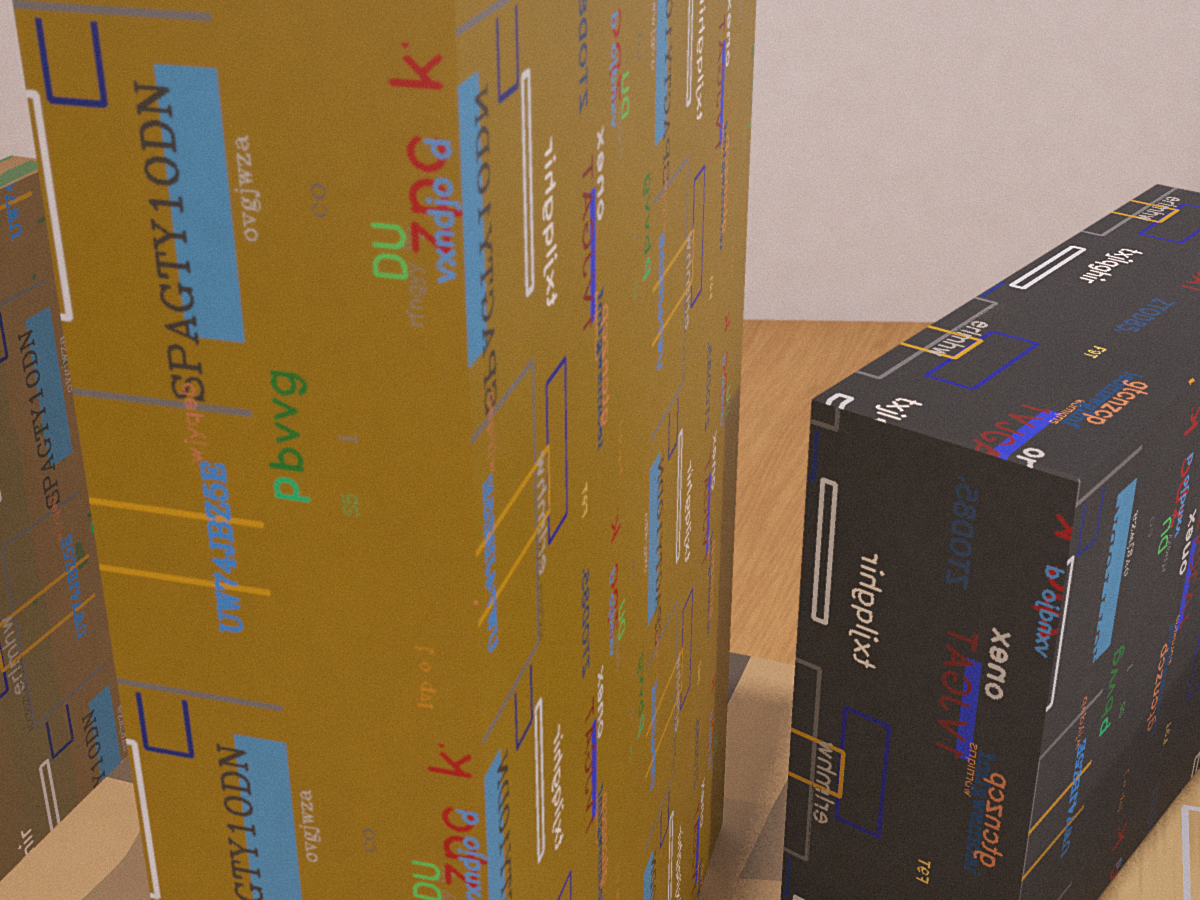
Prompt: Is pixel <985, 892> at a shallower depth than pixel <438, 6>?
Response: nope

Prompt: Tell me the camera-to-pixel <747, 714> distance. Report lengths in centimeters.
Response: 51.5

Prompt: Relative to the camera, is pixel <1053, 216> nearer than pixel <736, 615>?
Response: nope

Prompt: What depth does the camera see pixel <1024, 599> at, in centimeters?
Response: 35.5

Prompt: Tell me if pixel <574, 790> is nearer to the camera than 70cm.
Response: yep

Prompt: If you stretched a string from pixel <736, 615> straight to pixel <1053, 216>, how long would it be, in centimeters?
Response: 108.4

